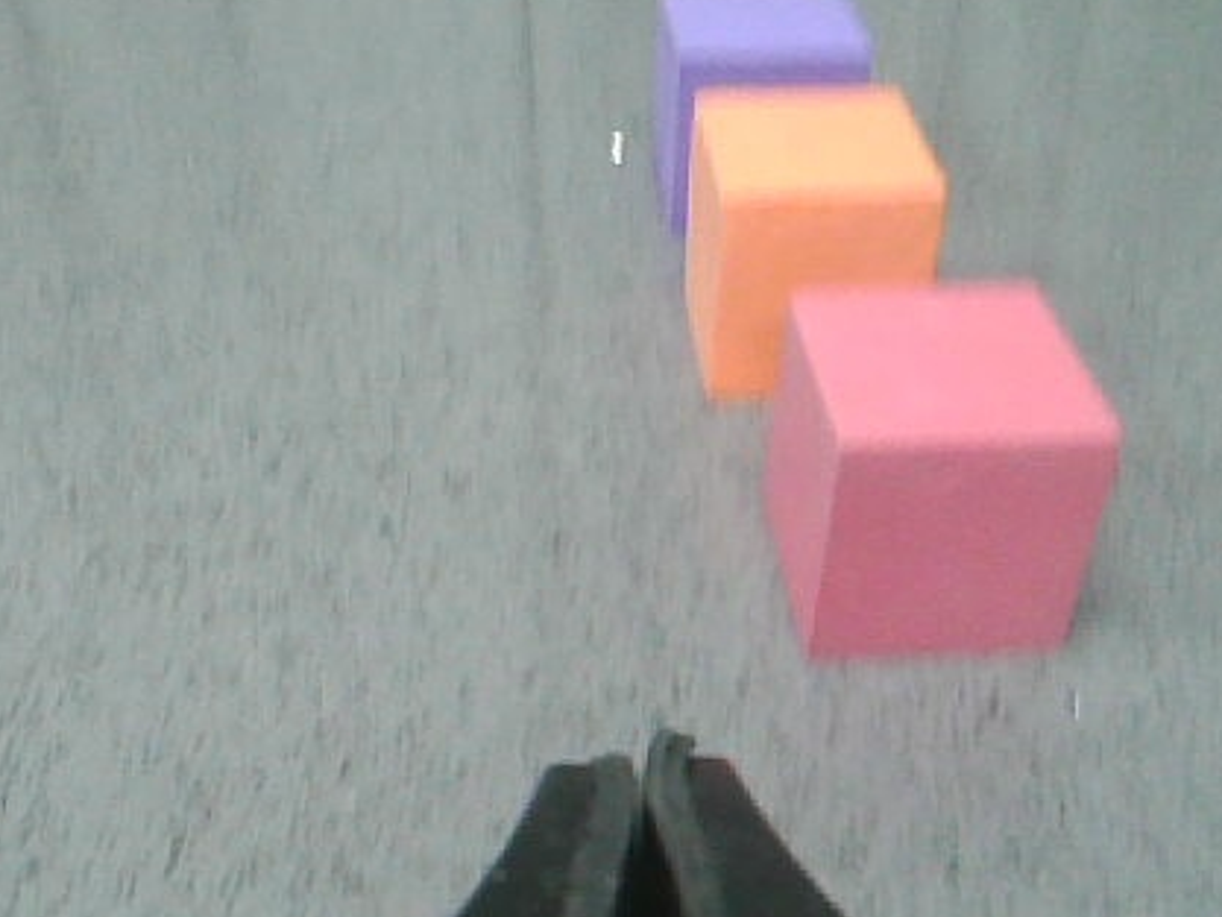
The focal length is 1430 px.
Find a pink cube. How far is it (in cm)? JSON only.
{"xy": [942, 429], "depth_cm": 29.4}
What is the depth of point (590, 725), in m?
0.309
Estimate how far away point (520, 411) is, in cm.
39.9
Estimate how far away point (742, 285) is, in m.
0.382
